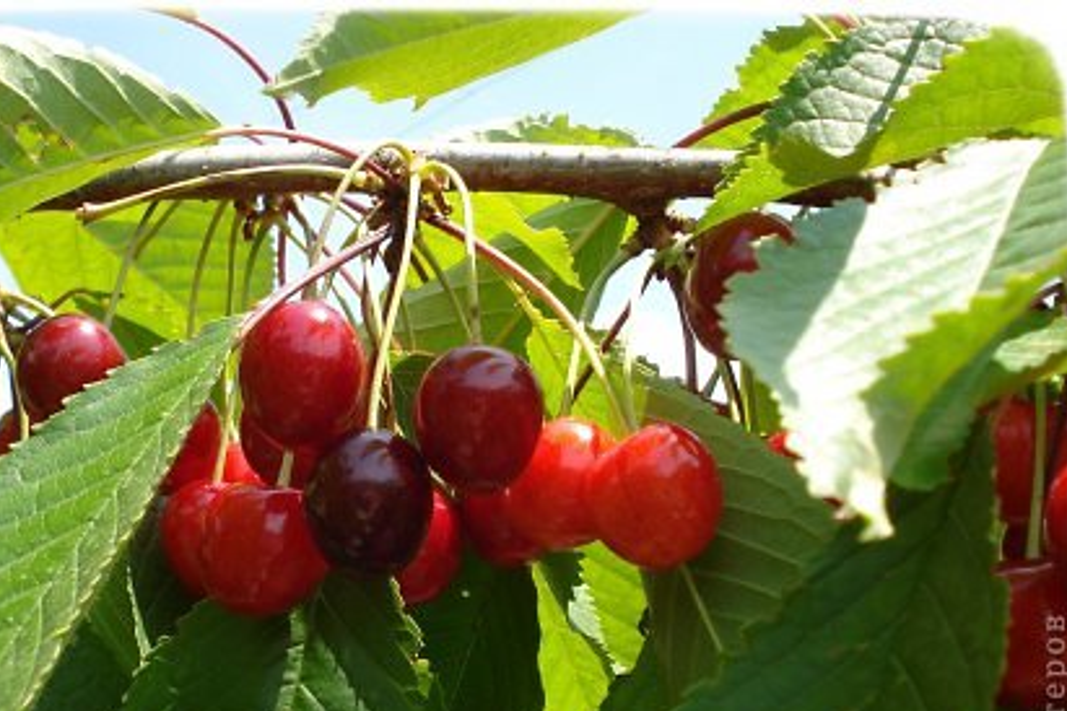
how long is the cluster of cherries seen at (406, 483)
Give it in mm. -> 83 millimeters
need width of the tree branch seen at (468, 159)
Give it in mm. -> 8 millimeters
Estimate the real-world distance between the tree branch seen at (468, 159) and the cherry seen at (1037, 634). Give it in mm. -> 158 millimeters
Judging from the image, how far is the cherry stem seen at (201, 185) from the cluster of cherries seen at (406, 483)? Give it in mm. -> 104 millimeters
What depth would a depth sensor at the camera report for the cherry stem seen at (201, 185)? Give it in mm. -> 419 millimeters
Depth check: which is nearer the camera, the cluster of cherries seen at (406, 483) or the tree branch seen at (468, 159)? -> The cluster of cherries
